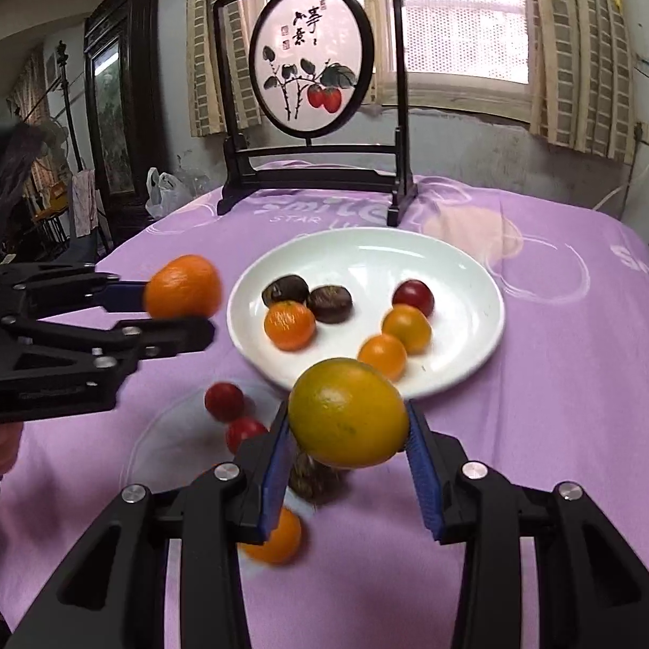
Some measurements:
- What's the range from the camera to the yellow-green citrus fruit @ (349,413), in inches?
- About 3.8 inches.
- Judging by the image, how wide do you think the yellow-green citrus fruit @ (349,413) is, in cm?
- Just about 3.9 centimeters.
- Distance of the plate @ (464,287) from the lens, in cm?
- 32.3 centimeters.
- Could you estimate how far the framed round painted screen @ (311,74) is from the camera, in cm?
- Depth: 41.2 centimeters.
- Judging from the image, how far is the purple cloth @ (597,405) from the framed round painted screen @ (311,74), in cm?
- roughly 57.8 centimeters
